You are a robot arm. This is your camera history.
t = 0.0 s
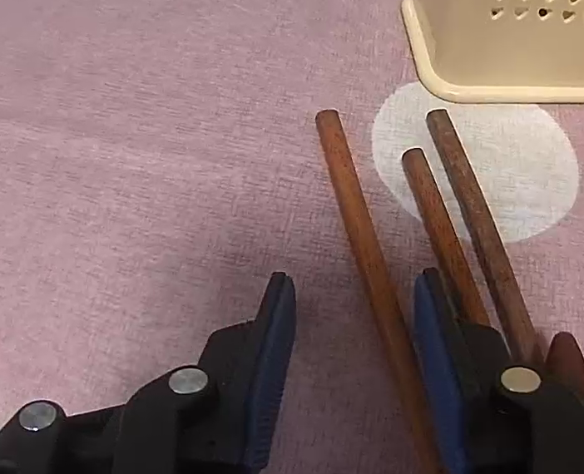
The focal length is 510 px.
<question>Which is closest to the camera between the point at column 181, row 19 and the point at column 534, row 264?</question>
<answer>The point at column 534, row 264.</answer>
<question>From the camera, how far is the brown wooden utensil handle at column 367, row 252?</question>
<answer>13.5 centimetres.</answer>
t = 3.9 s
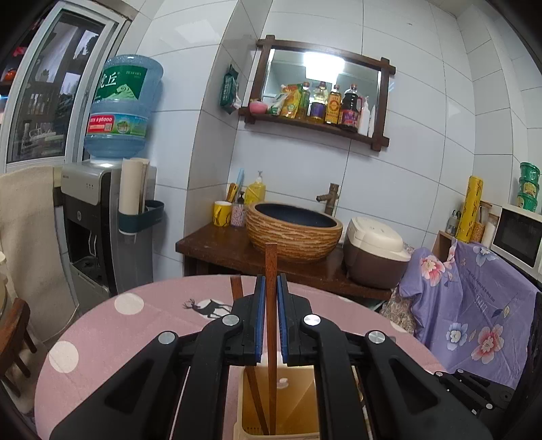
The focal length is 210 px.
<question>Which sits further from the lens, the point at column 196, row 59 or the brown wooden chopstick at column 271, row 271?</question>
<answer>The point at column 196, row 59.</answer>
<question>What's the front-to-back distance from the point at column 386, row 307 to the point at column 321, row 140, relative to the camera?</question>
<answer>33.6 centimetres.</answer>
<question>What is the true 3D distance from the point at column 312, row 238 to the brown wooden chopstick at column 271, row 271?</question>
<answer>55.2 centimetres.</answer>
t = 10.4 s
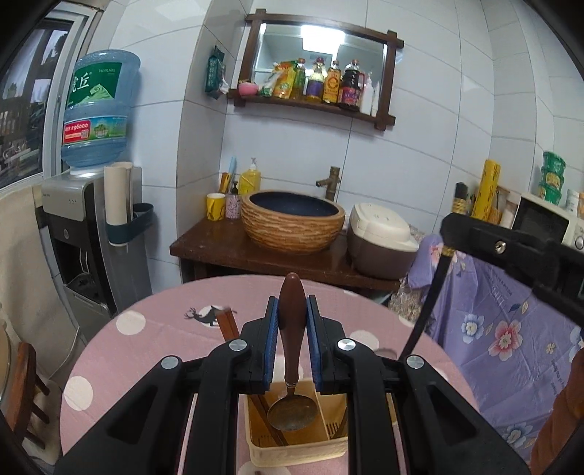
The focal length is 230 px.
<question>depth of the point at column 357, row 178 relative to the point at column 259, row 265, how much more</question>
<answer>33.2 centimetres.</answer>
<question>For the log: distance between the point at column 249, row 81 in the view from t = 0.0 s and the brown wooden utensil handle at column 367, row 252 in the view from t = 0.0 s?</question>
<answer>7.7 centimetres.</answer>
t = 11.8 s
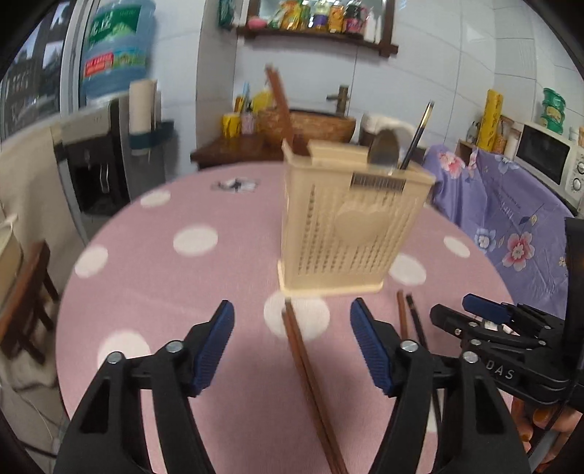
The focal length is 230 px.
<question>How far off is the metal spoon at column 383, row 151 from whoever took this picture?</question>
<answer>21.4 centimetres.</answer>
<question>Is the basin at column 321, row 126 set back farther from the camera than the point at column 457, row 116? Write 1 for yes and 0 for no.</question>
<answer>0</answer>
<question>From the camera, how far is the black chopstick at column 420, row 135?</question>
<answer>20.2 centimetres.</answer>
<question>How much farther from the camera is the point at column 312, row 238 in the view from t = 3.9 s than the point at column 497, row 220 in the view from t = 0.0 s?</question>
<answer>51.3 centimetres.</answer>
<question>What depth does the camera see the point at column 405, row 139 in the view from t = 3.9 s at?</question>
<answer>87.5 centimetres.</answer>
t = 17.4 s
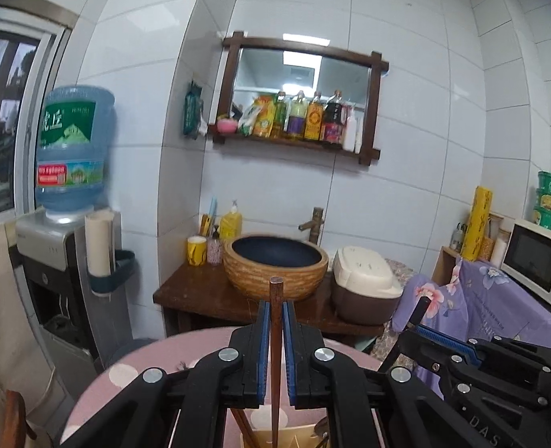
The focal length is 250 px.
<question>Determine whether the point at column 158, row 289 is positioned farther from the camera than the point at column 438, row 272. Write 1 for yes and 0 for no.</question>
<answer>0</answer>
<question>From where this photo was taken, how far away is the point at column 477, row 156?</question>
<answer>98.8 centimetres.</answer>
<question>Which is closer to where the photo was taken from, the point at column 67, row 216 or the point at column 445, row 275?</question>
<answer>The point at column 67, row 216.</answer>
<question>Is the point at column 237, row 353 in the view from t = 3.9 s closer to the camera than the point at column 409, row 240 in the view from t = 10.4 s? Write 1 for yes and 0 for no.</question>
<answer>1</answer>
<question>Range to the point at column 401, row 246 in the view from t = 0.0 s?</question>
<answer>14.1 centimetres.</answer>
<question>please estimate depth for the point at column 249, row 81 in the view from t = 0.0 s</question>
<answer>17.2 centimetres.</answer>
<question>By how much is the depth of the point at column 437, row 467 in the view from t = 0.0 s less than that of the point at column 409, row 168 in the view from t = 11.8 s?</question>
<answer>10.1 centimetres.</answer>
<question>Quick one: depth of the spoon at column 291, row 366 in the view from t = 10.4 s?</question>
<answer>13.3 centimetres.</answer>
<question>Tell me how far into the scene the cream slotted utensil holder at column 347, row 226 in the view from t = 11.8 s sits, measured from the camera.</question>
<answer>19.5 centimetres.</answer>
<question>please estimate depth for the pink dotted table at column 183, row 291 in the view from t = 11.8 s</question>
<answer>23.6 centimetres.</answer>
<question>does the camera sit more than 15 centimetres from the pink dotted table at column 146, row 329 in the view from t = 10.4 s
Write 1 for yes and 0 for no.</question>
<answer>1</answer>
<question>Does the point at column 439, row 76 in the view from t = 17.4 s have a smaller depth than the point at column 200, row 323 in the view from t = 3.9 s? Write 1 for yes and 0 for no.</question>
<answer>0</answer>
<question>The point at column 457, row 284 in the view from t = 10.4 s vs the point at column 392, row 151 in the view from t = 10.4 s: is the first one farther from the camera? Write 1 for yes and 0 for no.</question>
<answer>0</answer>
